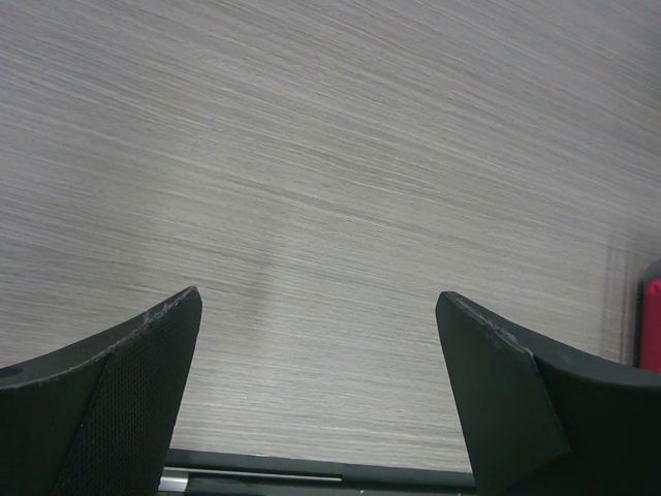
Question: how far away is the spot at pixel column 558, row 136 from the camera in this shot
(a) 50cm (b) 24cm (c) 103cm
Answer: (a)

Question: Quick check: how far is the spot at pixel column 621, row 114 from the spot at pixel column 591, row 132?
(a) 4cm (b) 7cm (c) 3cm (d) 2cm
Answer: (b)

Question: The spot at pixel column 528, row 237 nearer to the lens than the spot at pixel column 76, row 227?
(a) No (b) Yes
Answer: (a)

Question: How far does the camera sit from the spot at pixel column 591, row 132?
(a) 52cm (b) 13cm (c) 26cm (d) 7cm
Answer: (a)

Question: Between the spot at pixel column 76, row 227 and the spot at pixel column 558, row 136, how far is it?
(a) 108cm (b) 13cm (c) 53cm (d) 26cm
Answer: (c)

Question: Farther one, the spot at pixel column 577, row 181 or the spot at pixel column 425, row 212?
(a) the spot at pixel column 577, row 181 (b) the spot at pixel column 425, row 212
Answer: (a)

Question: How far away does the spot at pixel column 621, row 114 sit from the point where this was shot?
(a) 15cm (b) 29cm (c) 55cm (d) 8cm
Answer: (c)

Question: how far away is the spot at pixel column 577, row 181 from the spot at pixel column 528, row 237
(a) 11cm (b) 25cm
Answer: (a)

